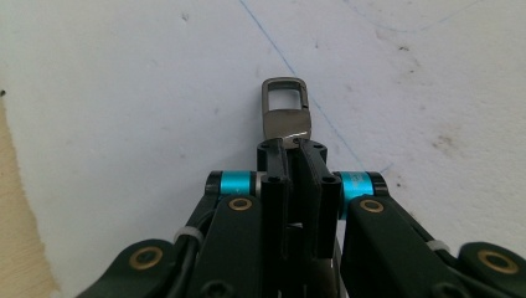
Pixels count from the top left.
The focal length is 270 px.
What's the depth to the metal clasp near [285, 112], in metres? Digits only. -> 0.102
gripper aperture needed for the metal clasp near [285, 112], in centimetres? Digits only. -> 1.7
